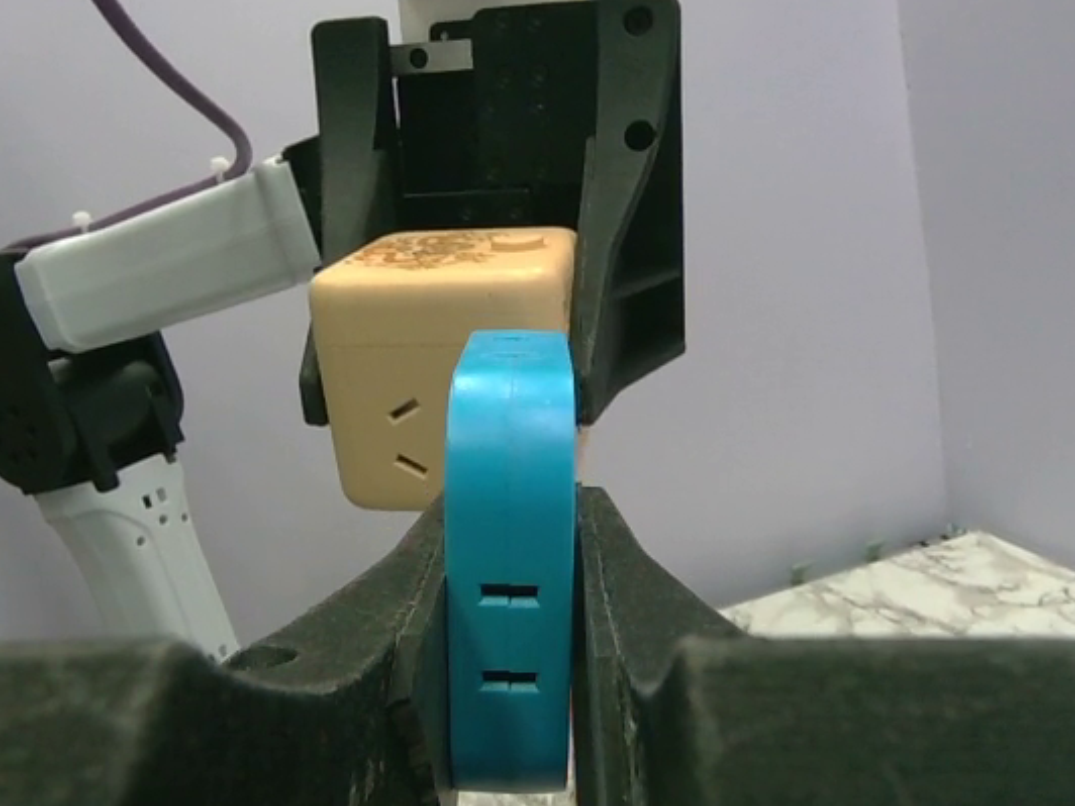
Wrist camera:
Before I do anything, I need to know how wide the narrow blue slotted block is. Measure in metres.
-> 0.016 m.
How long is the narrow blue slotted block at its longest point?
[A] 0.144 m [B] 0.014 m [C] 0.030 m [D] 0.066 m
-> [D] 0.066 m
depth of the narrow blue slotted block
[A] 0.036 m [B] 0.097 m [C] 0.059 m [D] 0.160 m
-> [B] 0.097 m
